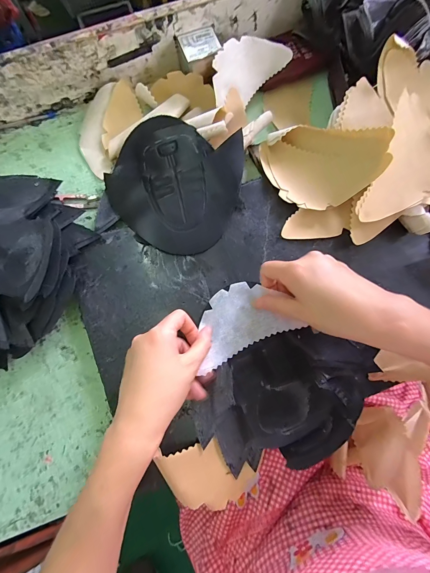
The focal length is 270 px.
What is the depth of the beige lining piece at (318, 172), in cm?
33.9
